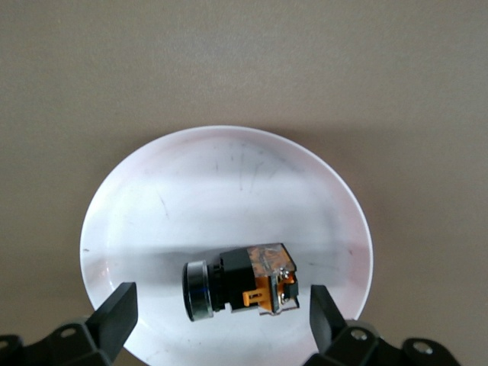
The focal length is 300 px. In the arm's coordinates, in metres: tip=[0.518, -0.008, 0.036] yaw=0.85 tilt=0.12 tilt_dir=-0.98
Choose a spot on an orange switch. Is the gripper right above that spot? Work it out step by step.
Orange switch: pixel (240, 286)
Spot straight below the gripper: (227, 285)
Gap right in the picture ≈ 0.008 m
Gap up in the picture ≈ 0.000 m
Picture right, in the arm's axes = (cos(yaw), sin(yaw)) = (cos(0.85), sin(0.85)) = (0.660, 0.751)
Picture up, in the arm's axes = (-sin(yaw), cos(yaw)) = (-0.751, 0.660)
Move = gap right × picture right + gap up × picture up = 0.008 × (0.660, 0.751) + 0.000 × (-0.751, 0.660) = (0.005, 0.006) m
Goal = tip + move = (0.518, -0.008) + (0.005, 0.006) = (0.523, -0.002) m
Length of the move = √(0.005² + 0.006²) = 0.008 m
Lined up (within 0.02 m)? 0.008 < 0.02, so yes
